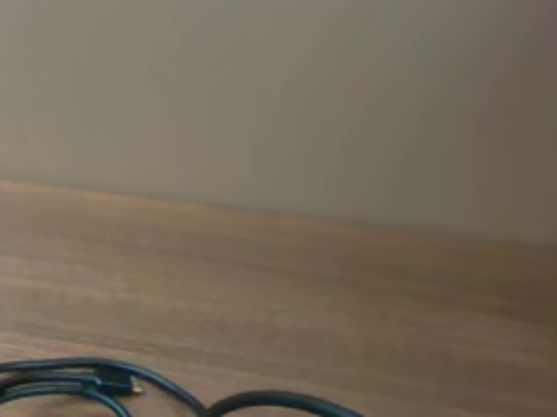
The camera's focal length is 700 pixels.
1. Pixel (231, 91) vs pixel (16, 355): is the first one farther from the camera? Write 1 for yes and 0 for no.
1
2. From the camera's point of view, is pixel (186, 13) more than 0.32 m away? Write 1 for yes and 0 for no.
1
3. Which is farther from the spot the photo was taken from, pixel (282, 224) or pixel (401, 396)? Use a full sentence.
For pixel (282, 224) versus pixel (401, 396), the deeper object is pixel (282, 224).
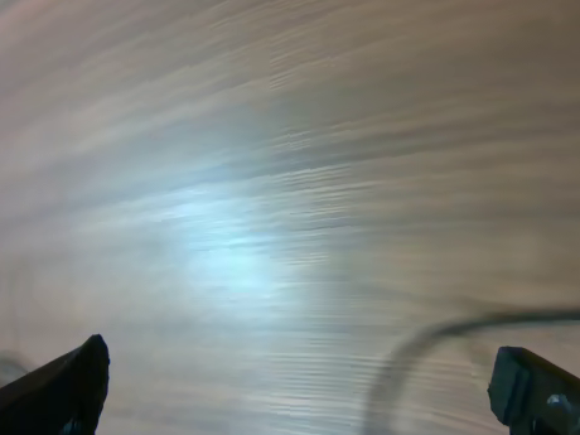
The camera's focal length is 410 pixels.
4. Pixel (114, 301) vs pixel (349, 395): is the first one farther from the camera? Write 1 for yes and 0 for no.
1
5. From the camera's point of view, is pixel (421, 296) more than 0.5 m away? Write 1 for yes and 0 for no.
0
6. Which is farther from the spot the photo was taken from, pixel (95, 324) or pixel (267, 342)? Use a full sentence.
For pixel (95, 324) versus pixel (267, 342), the deeper object is pixel (95, 324).
